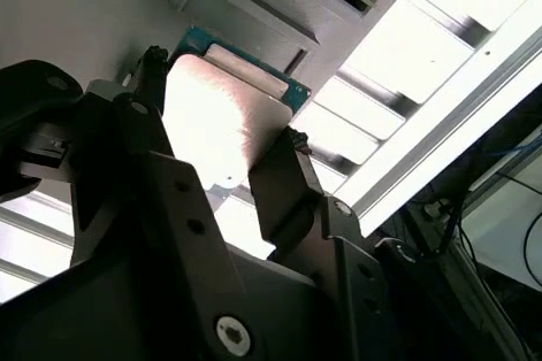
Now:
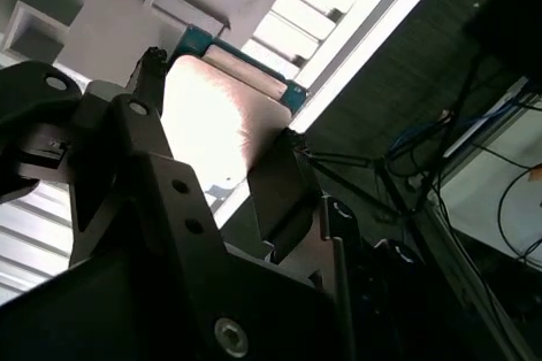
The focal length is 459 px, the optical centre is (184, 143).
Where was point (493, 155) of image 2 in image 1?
[520, 185]
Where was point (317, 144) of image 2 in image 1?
hidden
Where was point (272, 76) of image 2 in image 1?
moved
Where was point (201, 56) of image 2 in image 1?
moved
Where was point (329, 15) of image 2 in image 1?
[396, 106]
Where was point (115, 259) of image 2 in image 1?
on the gripper
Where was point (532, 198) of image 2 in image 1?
out of view
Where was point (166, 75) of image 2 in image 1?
moved
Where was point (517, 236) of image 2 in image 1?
out of view
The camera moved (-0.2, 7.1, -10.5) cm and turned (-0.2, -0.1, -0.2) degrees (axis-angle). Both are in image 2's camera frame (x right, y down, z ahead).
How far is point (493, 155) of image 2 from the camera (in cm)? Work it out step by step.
In image 1: (520, 185)
Lens distortion: too large to triangulate
Depth by eye ≈ 121.3 cm
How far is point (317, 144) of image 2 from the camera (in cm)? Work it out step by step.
In image 1: hidden, so can't triangulate
Depth by eye ≈ 136.1 cm
